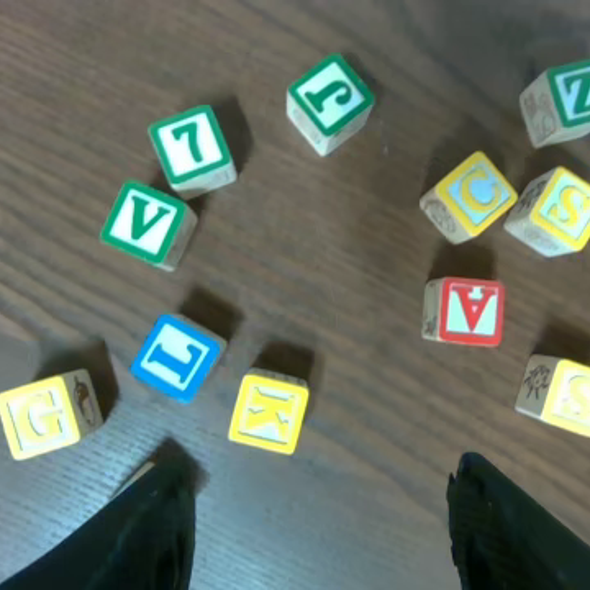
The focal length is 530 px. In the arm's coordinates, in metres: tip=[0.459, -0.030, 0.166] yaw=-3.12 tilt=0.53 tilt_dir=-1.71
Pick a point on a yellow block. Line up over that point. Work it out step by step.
Yellow block: pixel (272, 394)
Going straight down, the gripper lands at: (287, 392)
Error right in the image ≈ -0.006 m
Error up in the image ≈ 0.000 m
Image right, in the arm's axes = (cos(yaw), sin(yaw)) = (cos(-3.12), sin(-3.12)) = (-1.000, -0.022)
Image up, in the arm's axes = (-sin(yaw), cos(yaw)) = (0.022, -1.000)
Move = error right × image right + error up × image up = -0.006 × (-1.000, -0.022) + 0.000 × (0.022, -1.000) = (0.006, 0.000) m
Target = tip + move = (0.459, -0.030) + (0.006, 0.000) = (0.465, -0.030) m
Distance to move = √(0.006² + 0.000²) = 0.006 m
Already lined up (within 0.02 m)? 0.006 < 0.02, so yes
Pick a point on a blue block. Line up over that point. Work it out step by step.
Blue block: pixel (177, 358)
Going straight down, the gripper lands at: (287, 392)
Error right in the image ≈ -0.048 m
Error up in the image ≈ 0.015 m
Image right, in the arm's axes = (cos(yaw), sin(yaw)) = (cos(-3.12), sin(-3.12)) = (-1.000, -0.022)
Image up, in the arm's axes = (-sin(yaw), cos(yaw)) = (0.022, -1.000)
Move = error right × image right + error up × image up = -0.048 × (-1.000, -0.022) + 0.015 × (0.022, -1.000) = (0.048, -0.014) m
Target = tip + move = (0.459, -0.030) + (0.048, -0.014) = (0.507, -0.044) m
Distance to move = √(0.048² + (-0.014)²) = 0.050 m
Already lined up (within 0.02 m)? 0.050 ≥ 0.02, so no
